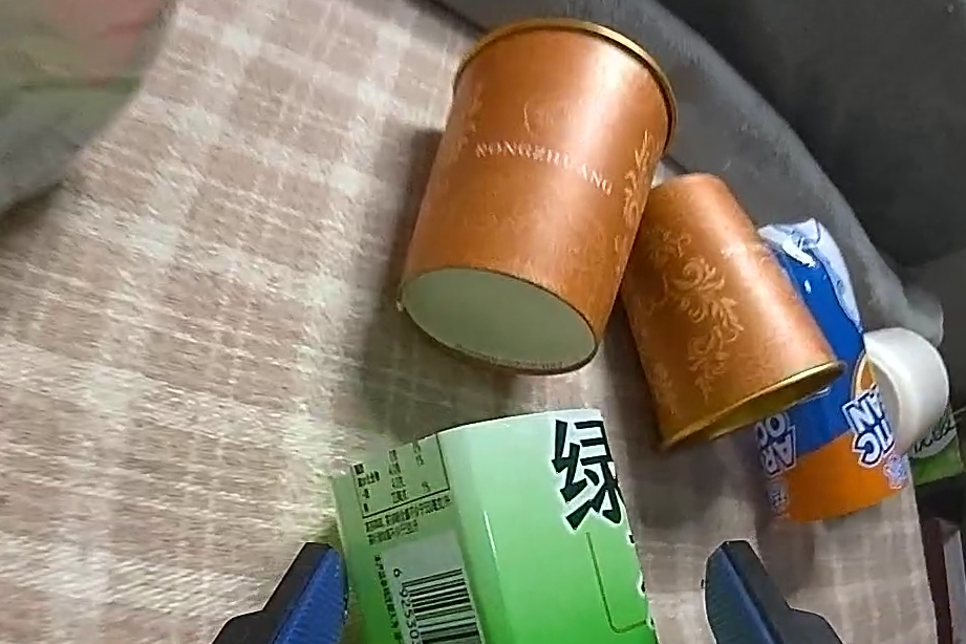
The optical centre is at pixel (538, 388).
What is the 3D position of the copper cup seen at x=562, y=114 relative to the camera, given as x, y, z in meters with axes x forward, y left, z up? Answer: (0.153, -0.008, 0.068)
